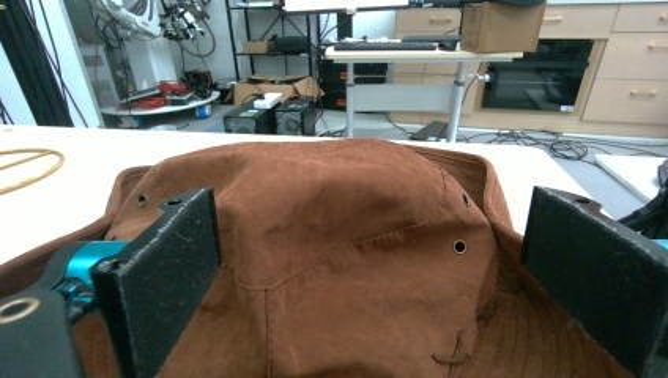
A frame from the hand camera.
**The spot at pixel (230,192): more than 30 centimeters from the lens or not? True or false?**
false

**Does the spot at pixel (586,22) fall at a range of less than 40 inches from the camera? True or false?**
false

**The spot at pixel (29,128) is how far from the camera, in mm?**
577 millimeters

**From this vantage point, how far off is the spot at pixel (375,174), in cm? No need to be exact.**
16 centimeters

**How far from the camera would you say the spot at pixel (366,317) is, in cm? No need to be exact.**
15 centimeters

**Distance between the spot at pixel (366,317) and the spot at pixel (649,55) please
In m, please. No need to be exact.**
2.95 meters

